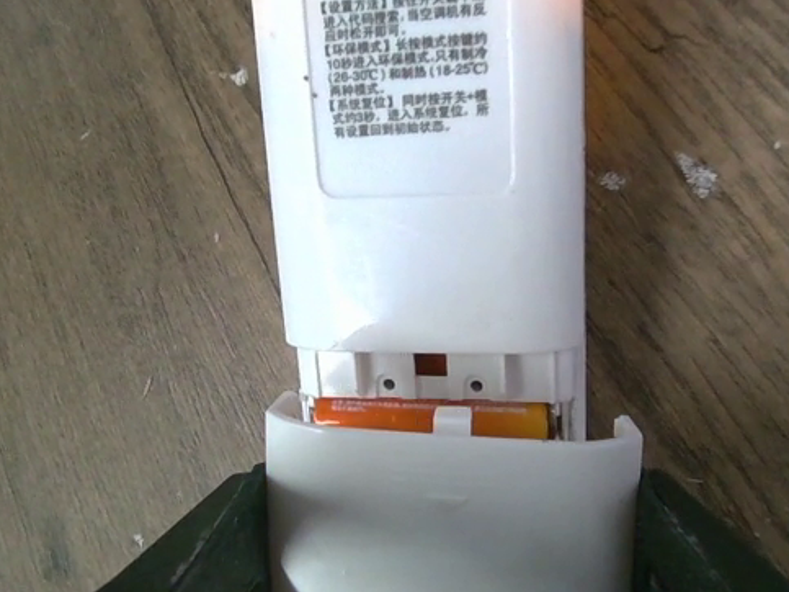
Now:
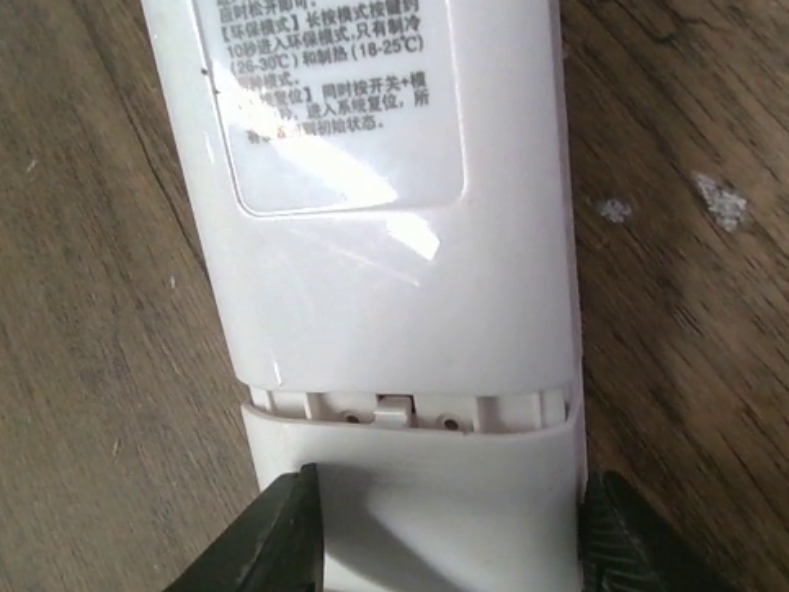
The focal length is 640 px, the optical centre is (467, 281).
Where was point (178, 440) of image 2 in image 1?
[211, 377]
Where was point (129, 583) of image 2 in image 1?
[151, 510]
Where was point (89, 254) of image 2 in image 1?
[135, 212]
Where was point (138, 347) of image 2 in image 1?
[177, 295]
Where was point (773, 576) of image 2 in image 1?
[732, 474]
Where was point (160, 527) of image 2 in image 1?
[186, 457]
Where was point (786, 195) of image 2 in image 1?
[747, 171]
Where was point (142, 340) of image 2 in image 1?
[182, 289]
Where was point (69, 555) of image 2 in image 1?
[91, 487]
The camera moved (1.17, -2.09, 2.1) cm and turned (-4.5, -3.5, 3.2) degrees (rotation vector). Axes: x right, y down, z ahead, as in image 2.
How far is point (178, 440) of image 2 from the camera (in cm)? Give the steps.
Same point in image 1: (211, 377)
Lens distortion: small
Without the rotation = (211, 377) rotated by (4.5, 3.5, -3.2) degrees = (262, 337)
Disparity in y = 337 − 440 = -103 px
Pixels from centre = 337 − 281 = 56 px
Depth = (focal length × move down − pixels from centre × move ahead) ÷ disparity = (640 × (-2.09) − 56 × 2.1) ÷ (-103) = (-1337.6 − 117.6) ÷ (-103) = -1455.2 ÷ (-103) = 14.1 cm
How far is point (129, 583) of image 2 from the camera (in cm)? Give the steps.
Same point in image 1: (151, 510)
Lens distortion: small
Without the rotation = (151, 510) rotated by (4.5, 3.5, -3.2) degrees = (216, 465)
Disparity in y = 465 − 583 = -118 px
Pixels from centre = 465 − 281 = 184 px
Depth = (focal length × move down − pixels from centre × move ahead) ÷ disparity = (640 × (-2.09) − 184 × 2.1) ÷ (-118) = (-1337.6 − 386.4) ÷ (-118) = -1724 ÷ (-118) = 14.6 cm
